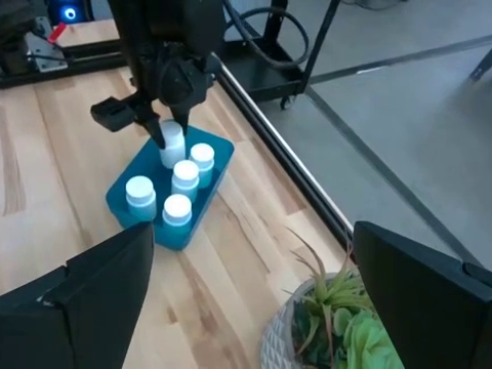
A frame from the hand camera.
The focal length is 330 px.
Query: What three-part shift, in the hand's frame, reaches the plant pot seen at [277, 346]?
Result: right 36 millimetres, down 218 millimetres and forward 160 millimetres
Query: How far forward of the tool tip is the bottle seen at [202, 153], along the tool axis?
Result: 390 millimetres
Query: Test item: indicate whether the bottle seen at [202, 153] is located left or right of the gripper.
Result: left
